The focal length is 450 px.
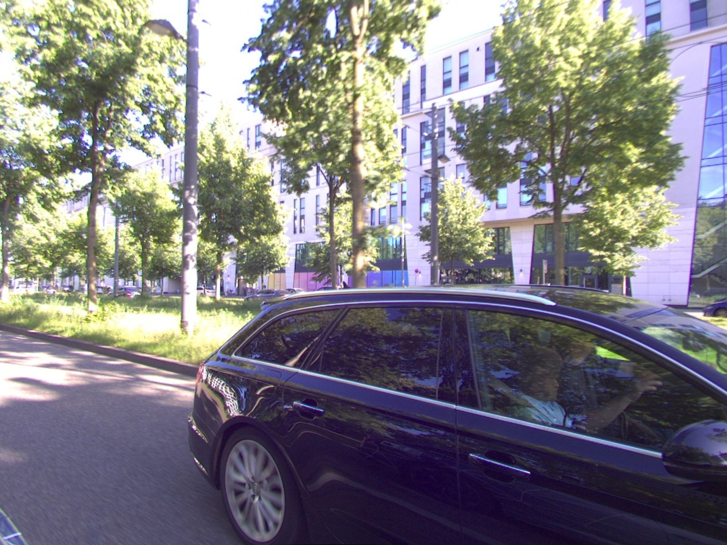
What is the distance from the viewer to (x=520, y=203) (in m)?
39.8

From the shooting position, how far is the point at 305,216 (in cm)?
5854

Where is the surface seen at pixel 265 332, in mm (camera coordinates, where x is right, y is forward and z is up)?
(-2102, 9530, -1248)

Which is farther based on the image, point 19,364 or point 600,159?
point 600,159

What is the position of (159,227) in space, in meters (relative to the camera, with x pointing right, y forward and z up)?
(-15.85, 34.15, 3.35)

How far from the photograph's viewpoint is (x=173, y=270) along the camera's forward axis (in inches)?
2141

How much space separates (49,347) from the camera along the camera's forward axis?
10.2 m

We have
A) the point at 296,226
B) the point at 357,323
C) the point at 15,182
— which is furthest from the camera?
the point at 296,226

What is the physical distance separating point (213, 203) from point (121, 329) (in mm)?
17853

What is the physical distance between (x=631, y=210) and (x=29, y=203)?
31.1 meters

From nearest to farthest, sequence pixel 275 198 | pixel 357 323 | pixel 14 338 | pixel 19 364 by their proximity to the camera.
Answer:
pixel 19 364 → pixel 14 338 → pixel 357 323 → pixel 275 198

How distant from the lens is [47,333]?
38.1 ft

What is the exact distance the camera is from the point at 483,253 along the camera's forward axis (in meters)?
31.1

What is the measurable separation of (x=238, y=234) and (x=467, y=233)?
14790 mm

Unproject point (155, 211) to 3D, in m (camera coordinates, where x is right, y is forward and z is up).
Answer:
(-15.74, 33.22, 4.46)

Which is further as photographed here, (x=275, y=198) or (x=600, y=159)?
(x=275, y=198)

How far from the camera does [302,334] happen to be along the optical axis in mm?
12591

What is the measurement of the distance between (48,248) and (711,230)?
57.7 meters

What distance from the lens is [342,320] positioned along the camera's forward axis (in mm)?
17953

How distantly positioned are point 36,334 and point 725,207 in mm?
40683

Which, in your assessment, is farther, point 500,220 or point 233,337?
point 500,220

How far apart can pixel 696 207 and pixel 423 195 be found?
21408 millimetres

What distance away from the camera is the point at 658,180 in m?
14.5
